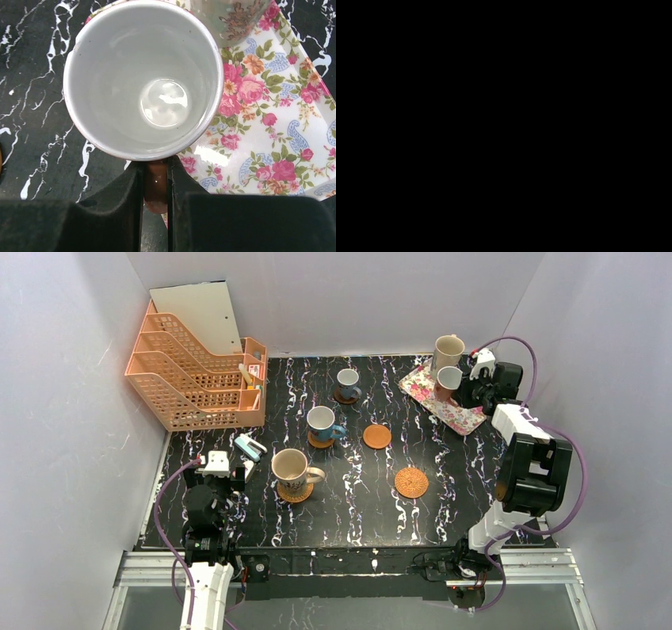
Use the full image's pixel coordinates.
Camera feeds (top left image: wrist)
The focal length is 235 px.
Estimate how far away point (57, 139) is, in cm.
27.3
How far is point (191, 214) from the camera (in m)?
0.035
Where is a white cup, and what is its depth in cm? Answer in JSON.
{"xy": [142, 76], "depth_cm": 15.4}
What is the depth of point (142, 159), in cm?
11.2
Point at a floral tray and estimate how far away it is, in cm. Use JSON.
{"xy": [285, 124], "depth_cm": 25.5}
